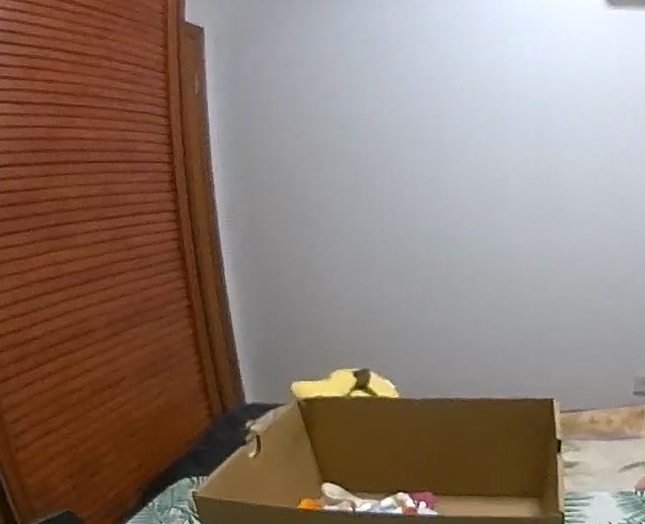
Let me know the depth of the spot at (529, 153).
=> 6.6 feet
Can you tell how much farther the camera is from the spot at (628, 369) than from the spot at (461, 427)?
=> 4.6 feet
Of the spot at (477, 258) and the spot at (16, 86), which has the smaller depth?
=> the spot at (16, 86)
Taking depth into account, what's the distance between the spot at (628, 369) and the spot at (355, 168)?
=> 4.7 feet
